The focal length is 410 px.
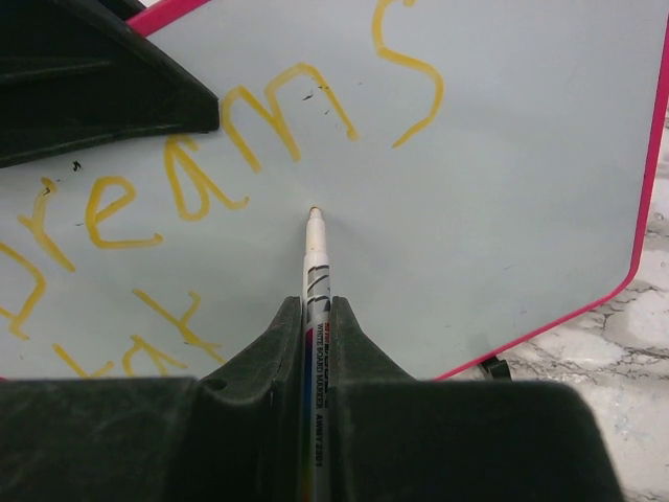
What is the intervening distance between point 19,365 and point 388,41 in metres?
0.215

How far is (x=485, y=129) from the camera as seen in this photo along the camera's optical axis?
6.91 inches

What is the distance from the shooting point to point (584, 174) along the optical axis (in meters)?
0.209

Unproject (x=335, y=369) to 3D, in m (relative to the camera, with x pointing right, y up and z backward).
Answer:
(0.000, -0.023, -0.083)

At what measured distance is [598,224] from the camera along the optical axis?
9.34 inches

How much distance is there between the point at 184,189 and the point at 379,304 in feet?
0.401

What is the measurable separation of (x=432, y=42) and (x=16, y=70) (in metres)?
0.129

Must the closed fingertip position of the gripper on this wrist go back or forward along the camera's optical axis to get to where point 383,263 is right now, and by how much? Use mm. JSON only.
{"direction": "forward", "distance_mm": 60}

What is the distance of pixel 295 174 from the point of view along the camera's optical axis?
165 mm

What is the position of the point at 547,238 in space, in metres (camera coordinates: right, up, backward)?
(0.120, 0.008, -0.233)

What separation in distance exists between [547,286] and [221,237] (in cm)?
20.7

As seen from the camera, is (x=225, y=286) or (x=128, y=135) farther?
(x=225, y=286)

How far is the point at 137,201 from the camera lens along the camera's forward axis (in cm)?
15.4

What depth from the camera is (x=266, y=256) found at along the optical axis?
18.7 centimetres

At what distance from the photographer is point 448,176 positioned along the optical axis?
0.186 m

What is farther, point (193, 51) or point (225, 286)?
point (225, 286)

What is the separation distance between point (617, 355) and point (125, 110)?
0.348 metres

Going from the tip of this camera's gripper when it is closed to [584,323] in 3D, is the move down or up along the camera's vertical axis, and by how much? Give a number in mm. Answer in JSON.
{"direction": "down", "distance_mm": 34}

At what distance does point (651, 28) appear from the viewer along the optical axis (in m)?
0.167

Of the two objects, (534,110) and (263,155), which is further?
(534,110)

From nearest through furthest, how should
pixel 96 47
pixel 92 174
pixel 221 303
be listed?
1. pixel 96 47
2. pixel 92 174
3. pixel 221 303

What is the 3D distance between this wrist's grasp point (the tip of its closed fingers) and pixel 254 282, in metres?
0.057

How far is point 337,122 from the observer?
0.156 metres

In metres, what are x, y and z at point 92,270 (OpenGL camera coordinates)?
(-0.101, -0.007, -0.168)

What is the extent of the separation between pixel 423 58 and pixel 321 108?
42 millimetres

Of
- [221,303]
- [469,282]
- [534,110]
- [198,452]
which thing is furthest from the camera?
[469,282]

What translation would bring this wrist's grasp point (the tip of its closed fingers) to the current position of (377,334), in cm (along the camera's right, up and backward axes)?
(3.0, -2.9, -9.8)
